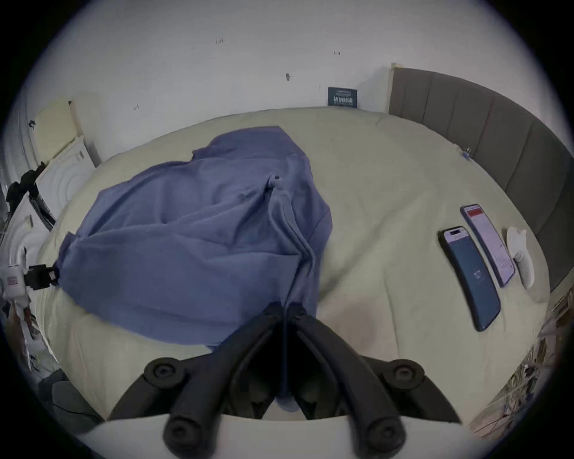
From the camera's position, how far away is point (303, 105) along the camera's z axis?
2.589ft

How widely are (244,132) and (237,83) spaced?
2.300 feet

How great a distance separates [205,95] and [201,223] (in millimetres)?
973

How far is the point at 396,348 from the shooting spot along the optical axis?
10.3 centimetres

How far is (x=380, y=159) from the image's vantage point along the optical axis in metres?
0.289

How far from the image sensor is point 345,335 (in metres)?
0.118

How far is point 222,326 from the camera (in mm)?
123

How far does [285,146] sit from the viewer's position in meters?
0.278

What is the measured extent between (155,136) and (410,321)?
1379 mm

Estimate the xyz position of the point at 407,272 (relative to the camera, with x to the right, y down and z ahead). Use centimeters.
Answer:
(12.7, 4.5, 14.7)

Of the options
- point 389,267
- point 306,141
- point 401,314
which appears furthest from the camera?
point 306,141

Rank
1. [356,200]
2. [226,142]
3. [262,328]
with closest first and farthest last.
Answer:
[262,328] < [356,200] < [226,142]

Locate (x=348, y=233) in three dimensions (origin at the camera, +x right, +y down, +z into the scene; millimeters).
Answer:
(69, 4, 182)

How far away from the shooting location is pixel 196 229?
0.170 m

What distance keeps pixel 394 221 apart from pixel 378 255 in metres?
0.061

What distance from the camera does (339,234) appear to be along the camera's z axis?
18.2 centimetres

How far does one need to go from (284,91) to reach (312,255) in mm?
970

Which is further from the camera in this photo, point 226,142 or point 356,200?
point 226,142

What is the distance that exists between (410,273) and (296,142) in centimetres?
33.7

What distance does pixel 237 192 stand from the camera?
20.5 centimetres

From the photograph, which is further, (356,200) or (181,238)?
(356,200)

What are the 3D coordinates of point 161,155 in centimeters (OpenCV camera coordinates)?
(-41.6, -24.7, 42.9)
